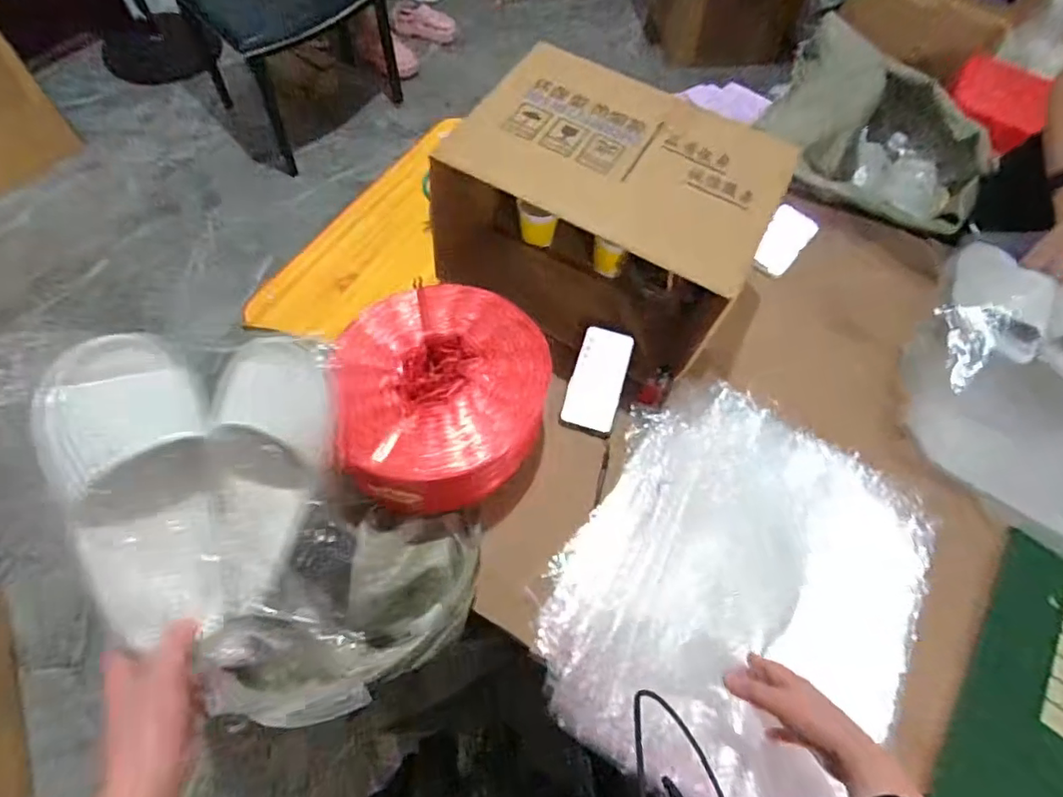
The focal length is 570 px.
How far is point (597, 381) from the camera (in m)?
0.822
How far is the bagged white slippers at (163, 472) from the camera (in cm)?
50.2
